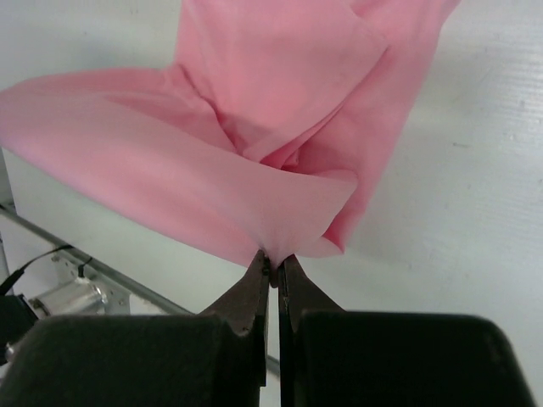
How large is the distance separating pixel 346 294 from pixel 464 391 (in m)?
0.29

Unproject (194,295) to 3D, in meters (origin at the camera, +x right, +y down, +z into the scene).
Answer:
(-0.102, 0.113, 0.420)

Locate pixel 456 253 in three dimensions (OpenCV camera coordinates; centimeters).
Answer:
(13.4, 3.5, 24.6)

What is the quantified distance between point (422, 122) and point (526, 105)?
0.194 feet

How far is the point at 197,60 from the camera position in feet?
1.00

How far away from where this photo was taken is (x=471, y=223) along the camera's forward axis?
0.770 feet

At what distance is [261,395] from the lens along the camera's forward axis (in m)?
0.07

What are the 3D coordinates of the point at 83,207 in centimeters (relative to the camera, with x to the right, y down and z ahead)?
(-28.7, 0.2, 49.5)

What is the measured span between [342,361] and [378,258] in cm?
26.2

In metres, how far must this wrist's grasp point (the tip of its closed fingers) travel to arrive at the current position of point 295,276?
0.04

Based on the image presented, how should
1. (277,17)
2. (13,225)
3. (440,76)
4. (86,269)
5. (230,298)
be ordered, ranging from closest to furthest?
(230,298)
(440,76)
(277,17)
(86,269)
(13,225)

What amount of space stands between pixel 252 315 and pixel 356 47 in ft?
0.71

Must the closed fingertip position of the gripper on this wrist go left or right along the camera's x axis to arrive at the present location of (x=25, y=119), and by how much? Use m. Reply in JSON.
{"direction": "left", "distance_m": 0.147}

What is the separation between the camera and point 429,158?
9.31 inches

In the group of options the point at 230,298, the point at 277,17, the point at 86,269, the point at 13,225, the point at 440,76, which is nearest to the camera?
the point at 230,298

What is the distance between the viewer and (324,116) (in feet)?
0.83

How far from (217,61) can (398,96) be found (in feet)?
0.52

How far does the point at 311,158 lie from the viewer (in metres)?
0.27

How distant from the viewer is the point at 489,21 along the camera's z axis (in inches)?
7.78

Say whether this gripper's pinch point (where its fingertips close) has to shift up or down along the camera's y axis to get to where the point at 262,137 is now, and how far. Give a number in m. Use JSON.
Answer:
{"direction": "up", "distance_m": 0.080}

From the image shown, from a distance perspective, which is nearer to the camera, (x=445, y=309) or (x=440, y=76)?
(x=440, y=76)

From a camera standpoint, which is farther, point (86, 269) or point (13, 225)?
point (13, 225)

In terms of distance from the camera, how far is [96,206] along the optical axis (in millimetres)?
477

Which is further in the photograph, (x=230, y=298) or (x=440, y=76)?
(x=440, y=76)

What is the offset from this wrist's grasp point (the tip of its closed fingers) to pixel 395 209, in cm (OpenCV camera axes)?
(9.6, -2.1, 11.1)

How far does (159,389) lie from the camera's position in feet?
0.10

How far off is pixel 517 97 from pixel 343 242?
15.9 cm
